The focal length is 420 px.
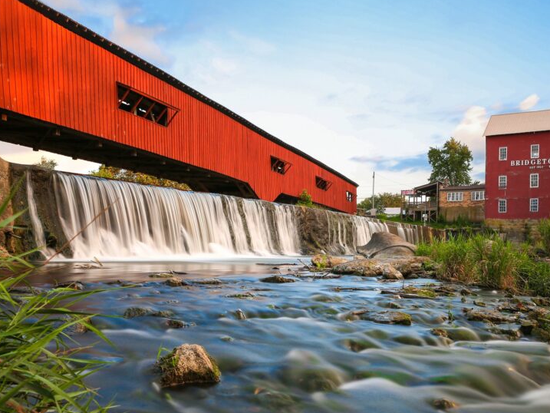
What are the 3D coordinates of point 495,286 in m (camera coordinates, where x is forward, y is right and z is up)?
(6.61, 3.64, -1.32)

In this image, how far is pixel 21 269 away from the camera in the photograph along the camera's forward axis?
1.75m

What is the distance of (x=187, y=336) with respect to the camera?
3.39 meters

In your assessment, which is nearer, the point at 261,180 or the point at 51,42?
the point at 51,42

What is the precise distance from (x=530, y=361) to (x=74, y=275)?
6.74 m

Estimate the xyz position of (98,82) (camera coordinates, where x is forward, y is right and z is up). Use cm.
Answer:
(1477, -598, 423)

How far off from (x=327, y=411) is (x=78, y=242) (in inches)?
427

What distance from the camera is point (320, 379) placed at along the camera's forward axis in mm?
2616

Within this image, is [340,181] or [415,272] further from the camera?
[340,181]

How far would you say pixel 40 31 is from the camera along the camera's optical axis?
12.9 metres

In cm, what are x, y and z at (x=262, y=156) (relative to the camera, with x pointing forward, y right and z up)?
(2439, -67, 292)

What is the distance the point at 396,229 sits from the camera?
94.1ft

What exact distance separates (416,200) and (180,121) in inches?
1609

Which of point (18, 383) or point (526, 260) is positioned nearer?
point (18, 383)

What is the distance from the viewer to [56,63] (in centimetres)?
1338

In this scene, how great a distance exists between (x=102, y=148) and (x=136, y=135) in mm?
1563

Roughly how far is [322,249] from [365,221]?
6.40 meters

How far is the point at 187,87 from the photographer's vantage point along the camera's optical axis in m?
18.5

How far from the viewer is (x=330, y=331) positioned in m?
3.77

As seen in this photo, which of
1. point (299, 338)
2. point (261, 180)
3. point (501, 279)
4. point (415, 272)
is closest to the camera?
point (299, 338)

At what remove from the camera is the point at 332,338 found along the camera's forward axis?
3.51m

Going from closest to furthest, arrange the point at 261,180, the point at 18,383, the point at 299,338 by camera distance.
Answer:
the point at 18,383
the point at 299,338
the point at 261,180

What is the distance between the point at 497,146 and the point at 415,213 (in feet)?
47.6
